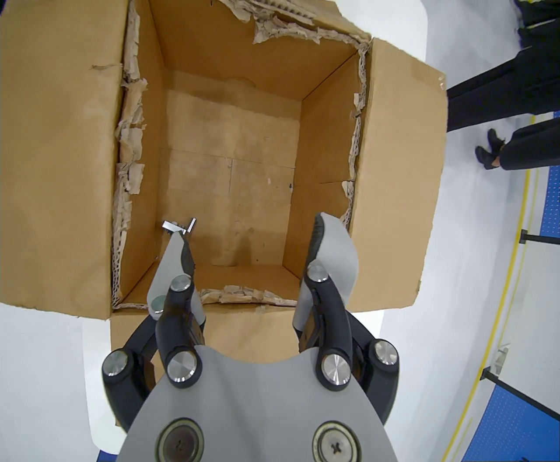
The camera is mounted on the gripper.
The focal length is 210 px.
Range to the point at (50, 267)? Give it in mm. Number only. 160
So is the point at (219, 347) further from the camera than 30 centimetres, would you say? no
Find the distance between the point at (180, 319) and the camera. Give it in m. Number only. 0.072
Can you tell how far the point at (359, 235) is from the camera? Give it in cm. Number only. 22.6
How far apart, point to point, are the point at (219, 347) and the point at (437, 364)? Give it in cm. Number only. 227.0
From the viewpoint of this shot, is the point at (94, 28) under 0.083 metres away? no
